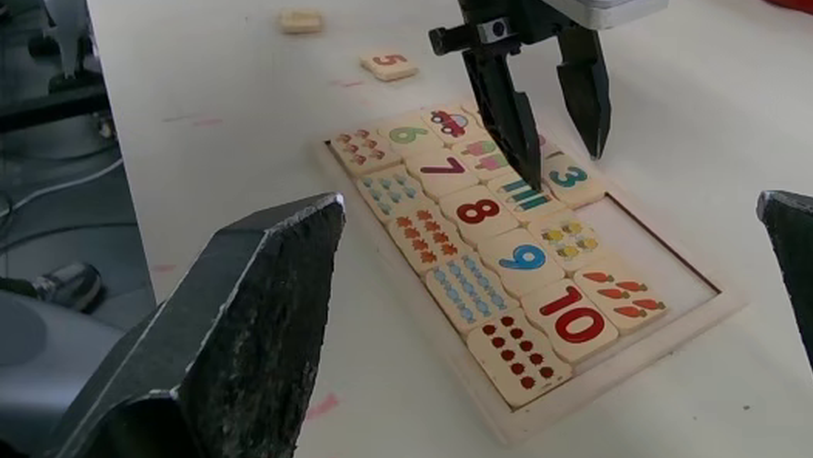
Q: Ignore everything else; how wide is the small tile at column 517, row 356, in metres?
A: roughly 0.027 metres
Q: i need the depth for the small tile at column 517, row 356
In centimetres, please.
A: roughly 23.2 centimetres
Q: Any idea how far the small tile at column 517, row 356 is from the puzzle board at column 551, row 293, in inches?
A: roughly 1.4 inches
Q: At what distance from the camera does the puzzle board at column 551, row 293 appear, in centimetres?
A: roughly 25.7 centimetres
